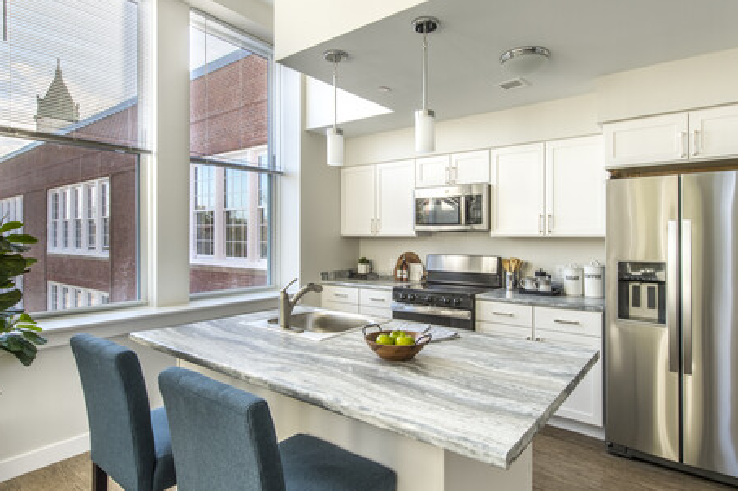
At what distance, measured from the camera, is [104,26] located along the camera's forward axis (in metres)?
3.05

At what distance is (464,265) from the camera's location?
397cm

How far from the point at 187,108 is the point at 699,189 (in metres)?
3.62

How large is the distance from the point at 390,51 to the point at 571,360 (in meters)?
1.87

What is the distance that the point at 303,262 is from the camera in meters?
4.28

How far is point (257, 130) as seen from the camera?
13.4 ft

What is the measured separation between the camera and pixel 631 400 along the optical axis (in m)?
2.57

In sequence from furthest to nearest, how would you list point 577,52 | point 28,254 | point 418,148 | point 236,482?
point 28,254, point 577,52, point 418,148, point 236,482

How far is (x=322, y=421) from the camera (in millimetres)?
1639

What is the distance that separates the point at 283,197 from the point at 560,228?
2.67 meters

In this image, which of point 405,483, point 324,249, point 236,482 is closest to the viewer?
point 236,482

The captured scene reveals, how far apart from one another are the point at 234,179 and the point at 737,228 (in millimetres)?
3779

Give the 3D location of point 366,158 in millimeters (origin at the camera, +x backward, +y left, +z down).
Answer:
(-4481, 13, -948)

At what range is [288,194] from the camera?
4329mm

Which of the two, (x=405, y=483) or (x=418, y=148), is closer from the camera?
(x=405, y=483)

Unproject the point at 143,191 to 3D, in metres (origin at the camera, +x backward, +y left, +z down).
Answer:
(-3.29, 1.72, -0.43)

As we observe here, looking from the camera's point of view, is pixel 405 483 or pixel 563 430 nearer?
pixel 405 483

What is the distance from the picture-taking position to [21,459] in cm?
262

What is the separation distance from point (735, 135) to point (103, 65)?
4.17 meters

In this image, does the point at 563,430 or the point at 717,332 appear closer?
the point at 717,332

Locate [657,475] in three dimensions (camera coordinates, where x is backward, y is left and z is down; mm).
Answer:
(-2458, -1729, 1368)

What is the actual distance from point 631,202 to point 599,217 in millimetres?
554

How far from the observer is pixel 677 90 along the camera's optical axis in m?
2.45
